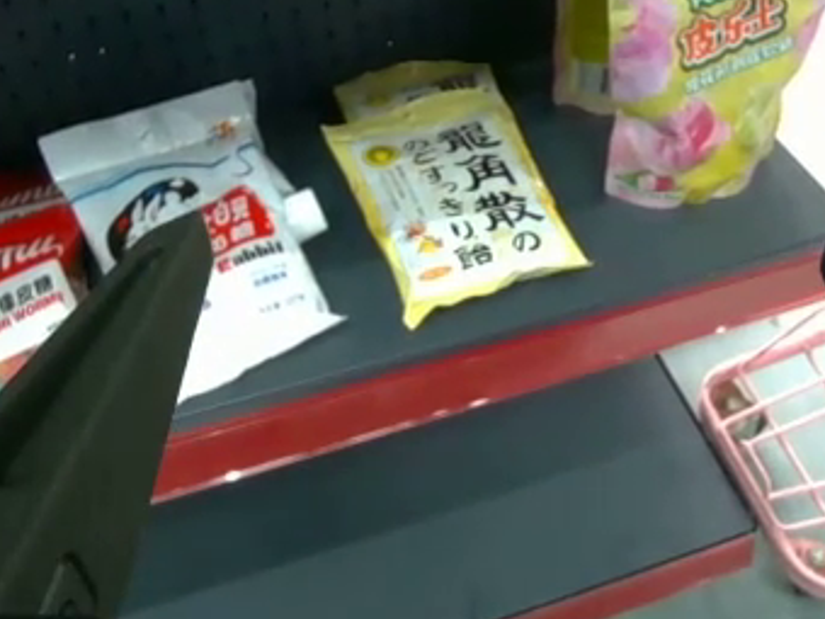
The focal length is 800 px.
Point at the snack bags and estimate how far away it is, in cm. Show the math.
Location: (450, 183)
Endpoints: (374, 232), (532, 165)
Size in pixels = sqrt((532 - 374)^2 + (232 - 165)^2) = 172 px
Real size ≈ 12.7 cm
Distance from the camera = focal length * real size / size in pixels = 800 * 12.7 / 172 = 59.1 cm
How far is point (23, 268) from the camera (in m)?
0.481
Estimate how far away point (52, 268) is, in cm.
47.9
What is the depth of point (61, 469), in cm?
8.1
